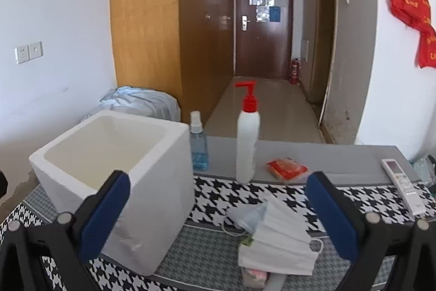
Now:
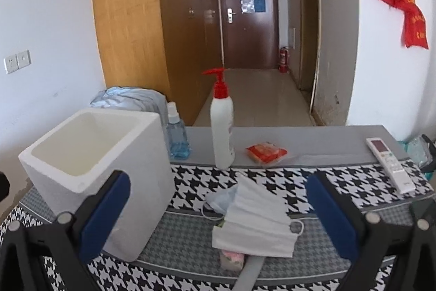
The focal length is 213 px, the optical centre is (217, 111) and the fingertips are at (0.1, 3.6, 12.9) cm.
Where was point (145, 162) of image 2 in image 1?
[172, 176]
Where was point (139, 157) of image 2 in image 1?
[167, 170]
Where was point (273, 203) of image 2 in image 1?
[296, 222]
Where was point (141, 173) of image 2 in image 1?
[166, 185]
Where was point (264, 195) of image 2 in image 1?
[289, 213]
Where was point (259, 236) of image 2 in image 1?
[282, 255]
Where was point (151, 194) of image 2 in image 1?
[173, 208]
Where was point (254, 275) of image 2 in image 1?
out of view
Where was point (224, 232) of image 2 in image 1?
[251, 250]
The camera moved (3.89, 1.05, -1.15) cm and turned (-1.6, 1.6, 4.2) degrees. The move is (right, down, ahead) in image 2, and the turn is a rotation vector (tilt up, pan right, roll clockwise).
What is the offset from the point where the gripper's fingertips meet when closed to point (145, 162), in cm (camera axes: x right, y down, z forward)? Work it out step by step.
Match in image 1: (172, 176)
Lens distortion: too large to triangulate
Depth ~ 27.2 cm
Right of the camera ~ -9.8 cm
Down from the camera ~ 6.9 cm
From the fingertips = (right, down, depth) - fingertips = (-9.8, 6.9, 27.2) - (0.1, 3.6, 12.9) = (-9.9, 3.3, 14.3) cm
Between the fingers? no
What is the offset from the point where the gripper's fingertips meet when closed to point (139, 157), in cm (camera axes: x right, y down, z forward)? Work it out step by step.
Match in image 1: (167, 170)
Lens distortion: too large to triangulate
Depth ~ 25.7 cm
Right of the camera ~ -10.2 cm
Down from the camera ~ 5.8 cm
From the fingertips = (right, down, depth) - fingertips = (-10.2, 5.8, 25.7) - (0.1, 3.6, 12.9) = (-10.3, 2.2, 12.8) cm
Between the fingers? no
